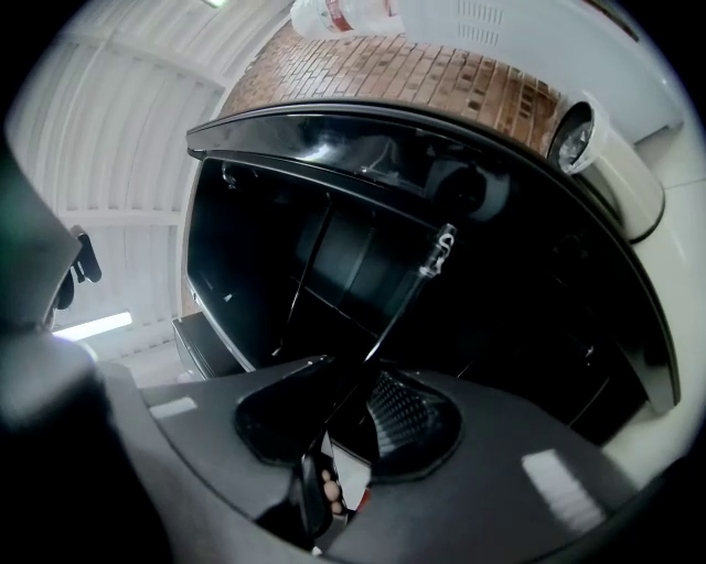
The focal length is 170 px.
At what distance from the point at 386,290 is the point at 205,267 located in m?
0.530

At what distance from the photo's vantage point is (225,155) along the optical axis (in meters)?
0.215

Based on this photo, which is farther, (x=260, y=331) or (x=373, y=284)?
(x=373, y=284)

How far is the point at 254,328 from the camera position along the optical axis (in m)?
0.332

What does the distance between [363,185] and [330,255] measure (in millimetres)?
396

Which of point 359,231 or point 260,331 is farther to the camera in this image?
point 359,231

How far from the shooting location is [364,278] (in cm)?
48.9

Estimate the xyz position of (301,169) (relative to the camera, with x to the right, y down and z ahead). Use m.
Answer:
(-0.057, -0.119, 0.159)

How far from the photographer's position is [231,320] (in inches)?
12.58

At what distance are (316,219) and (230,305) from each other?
1.174 ft

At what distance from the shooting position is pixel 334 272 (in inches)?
20.65

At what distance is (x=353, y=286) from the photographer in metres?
0.506

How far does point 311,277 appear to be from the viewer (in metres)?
0.562

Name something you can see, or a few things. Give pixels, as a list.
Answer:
- shelf (405, 304)

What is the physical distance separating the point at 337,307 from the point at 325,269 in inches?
5.15

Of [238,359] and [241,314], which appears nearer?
[238,359]

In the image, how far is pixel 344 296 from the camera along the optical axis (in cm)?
52.0

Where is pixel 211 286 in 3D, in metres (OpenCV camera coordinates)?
(-0.381, 0.024, 0.366)
